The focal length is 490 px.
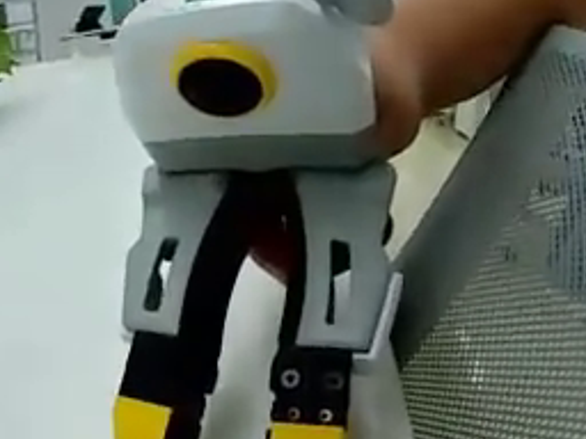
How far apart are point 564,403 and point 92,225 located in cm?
31.0

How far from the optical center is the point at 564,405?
0.157m

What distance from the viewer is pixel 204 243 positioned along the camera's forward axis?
158mm

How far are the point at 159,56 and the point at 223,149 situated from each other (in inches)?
1.60

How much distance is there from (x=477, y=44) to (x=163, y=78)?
0.185 m

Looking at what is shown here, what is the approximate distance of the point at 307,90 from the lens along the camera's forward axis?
129 millimetres

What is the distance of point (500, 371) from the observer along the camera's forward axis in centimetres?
19.4

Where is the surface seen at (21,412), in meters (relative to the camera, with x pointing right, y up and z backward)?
(-0.111, -0.075, -0.165)

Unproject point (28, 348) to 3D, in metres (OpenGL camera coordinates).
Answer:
(-0.126, -0.057, -0.202)

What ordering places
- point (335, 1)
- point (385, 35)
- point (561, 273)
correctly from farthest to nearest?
point (385, 35) → point (561, 273) → point (335, 1)

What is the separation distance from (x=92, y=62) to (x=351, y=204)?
5.201 ft

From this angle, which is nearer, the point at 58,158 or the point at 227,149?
the point at 227,149

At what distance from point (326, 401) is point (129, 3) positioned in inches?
83.53

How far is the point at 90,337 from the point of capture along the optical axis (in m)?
0.215

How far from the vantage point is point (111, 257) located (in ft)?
0.947

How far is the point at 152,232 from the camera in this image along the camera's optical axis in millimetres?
162

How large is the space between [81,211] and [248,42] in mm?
280

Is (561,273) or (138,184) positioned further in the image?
(138,184)

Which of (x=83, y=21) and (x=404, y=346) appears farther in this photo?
(x=83, y=21)

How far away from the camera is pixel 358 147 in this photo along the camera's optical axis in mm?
147

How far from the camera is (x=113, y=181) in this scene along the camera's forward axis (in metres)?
0.413

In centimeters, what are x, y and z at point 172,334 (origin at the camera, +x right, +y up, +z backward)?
(-3.7, -3.5, -14.3)

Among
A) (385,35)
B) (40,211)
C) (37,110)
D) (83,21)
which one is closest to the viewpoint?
(385,35)
